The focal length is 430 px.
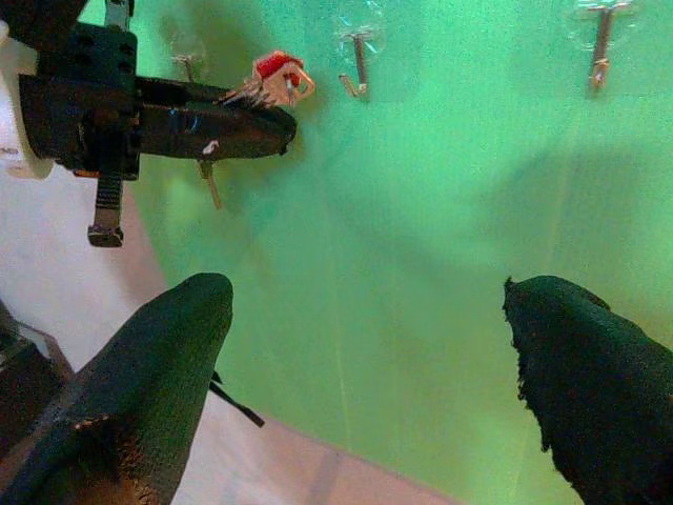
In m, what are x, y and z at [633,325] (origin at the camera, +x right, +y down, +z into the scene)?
(0.053, 0.014, 0.076)

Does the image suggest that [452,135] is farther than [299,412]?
No

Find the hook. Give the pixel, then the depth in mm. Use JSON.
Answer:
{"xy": [360, 63], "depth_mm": 178}

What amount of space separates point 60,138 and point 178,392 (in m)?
0.129

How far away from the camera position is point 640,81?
13.6 centimetres

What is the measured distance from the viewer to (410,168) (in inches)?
7.48

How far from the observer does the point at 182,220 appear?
0.286m

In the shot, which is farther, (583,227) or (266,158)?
(266,158)

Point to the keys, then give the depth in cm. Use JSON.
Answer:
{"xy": [276, 79], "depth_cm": 16.9}

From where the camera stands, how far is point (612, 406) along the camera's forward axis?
65 mm

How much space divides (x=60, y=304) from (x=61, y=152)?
0.399m

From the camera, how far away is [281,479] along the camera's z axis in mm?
411

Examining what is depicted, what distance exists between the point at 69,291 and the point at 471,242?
1.413 ft

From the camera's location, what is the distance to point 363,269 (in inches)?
9.08

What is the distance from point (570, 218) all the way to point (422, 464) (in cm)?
20.3

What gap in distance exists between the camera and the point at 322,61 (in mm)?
186

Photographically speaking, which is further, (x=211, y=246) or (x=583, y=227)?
(x=211, y=246)

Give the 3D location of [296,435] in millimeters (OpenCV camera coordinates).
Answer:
(-33, 156, 354)

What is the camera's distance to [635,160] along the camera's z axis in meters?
0.147
